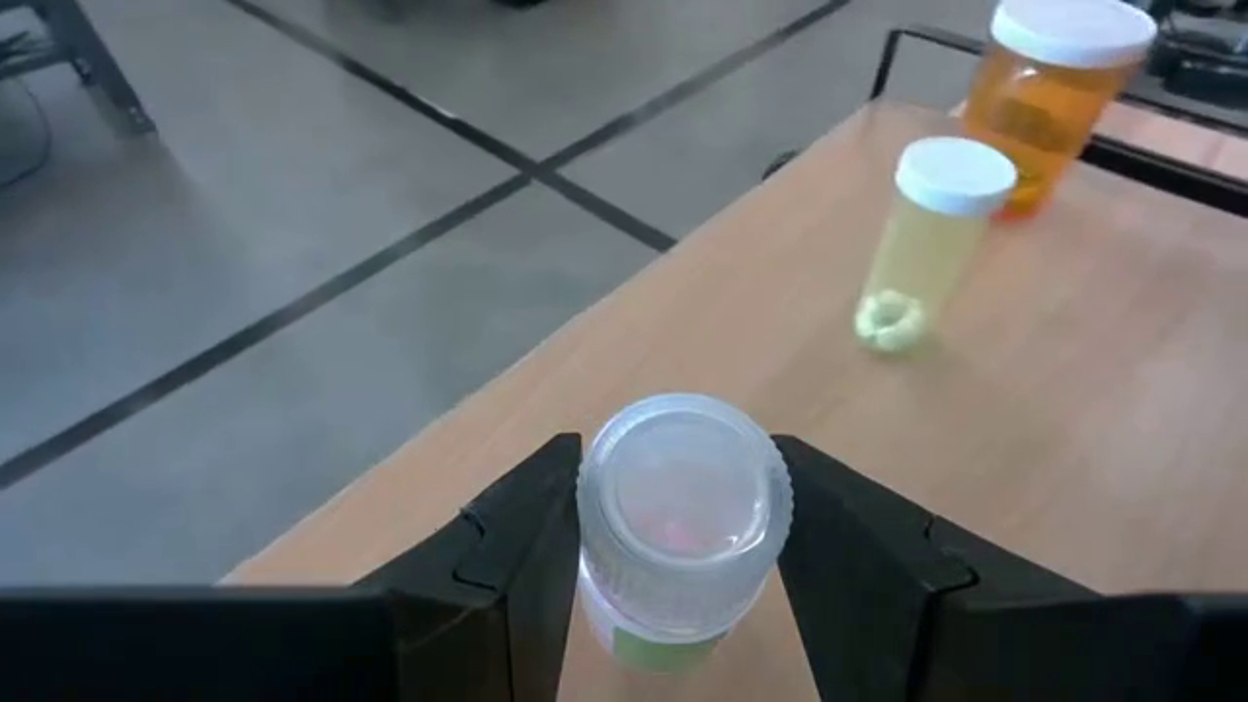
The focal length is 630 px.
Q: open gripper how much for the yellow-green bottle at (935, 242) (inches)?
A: The yellow-green bottle at (935, 242) is approximately 1.0 in in width.
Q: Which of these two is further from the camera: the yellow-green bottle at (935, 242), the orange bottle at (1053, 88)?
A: Between the yellow-green bottle at (935, 242) and the orange bottle at (1053, 88), the one lying at greater depth is the orange bottle.
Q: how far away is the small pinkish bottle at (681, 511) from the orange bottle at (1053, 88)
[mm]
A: The distance of the orange bottle at (1053, 88) from the small pinkish bottle at (681, 511) is about 197 mm.
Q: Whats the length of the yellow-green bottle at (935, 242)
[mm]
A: In real life, the yellow-green bottle at (935, 242) is about 61 mm long.
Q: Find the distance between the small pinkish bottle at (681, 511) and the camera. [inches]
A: Along the camera's viewing axis, the small pinkish bottle at (681, 511) is 3.6 in out.
